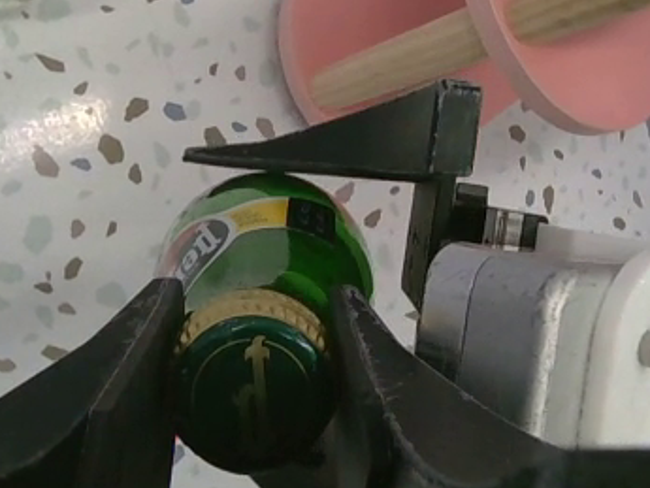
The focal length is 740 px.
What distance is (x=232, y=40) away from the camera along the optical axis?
1.596 feet

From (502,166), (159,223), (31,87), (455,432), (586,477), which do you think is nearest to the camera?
(586,477)

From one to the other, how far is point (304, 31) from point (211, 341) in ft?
1.324

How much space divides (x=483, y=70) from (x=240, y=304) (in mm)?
507

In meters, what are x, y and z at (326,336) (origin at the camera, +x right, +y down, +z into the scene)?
(0.000, 0.015, 0.121)

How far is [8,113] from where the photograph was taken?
0.399m

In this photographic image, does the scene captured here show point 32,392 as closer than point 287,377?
Yes

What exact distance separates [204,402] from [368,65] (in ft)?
1.154

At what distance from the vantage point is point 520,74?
36.2 cm

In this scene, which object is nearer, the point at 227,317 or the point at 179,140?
the point at 227,317

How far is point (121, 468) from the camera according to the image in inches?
3.01

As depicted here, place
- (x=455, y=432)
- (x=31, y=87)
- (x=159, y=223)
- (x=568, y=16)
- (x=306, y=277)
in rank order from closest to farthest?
1. (x=455, y=432)
2. (x=306, y=277)
3. (x=568, y=16)
4. (x=31, y=87)
5. (x=159, y=223)

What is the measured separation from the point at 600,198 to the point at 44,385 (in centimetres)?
69.6

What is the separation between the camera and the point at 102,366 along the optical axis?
0.098m

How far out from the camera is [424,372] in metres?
0.097

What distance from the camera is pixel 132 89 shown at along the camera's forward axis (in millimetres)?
443

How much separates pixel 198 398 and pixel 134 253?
1.112 ft

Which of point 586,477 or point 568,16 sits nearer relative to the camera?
point 586,477

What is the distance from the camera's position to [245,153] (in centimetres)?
22.6

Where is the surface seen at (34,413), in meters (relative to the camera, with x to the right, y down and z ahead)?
(-0.032, 0.019, 0.082)

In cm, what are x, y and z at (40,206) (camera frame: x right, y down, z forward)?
(-16.1, -2.1, 40.8)

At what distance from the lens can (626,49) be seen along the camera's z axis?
0.412 m

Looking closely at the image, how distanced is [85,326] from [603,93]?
31.6 cm
